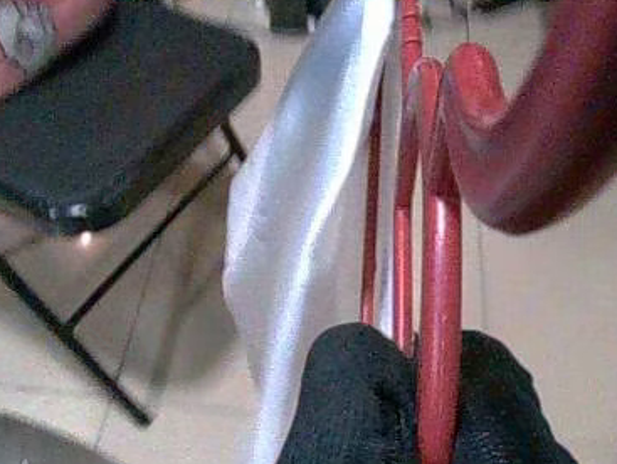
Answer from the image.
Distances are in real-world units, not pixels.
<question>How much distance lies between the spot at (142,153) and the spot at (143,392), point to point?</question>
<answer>385 mm</answer>
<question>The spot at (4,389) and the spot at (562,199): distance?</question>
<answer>1095 mm</answer>
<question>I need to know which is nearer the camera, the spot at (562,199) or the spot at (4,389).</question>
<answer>the spot at (562,199)</answer>
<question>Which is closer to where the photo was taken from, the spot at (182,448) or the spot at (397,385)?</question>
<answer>the spot at (397,385)</answer>
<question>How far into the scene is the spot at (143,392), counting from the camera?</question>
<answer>1016 mm</answer>
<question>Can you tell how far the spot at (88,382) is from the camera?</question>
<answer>1036 mm</answer>
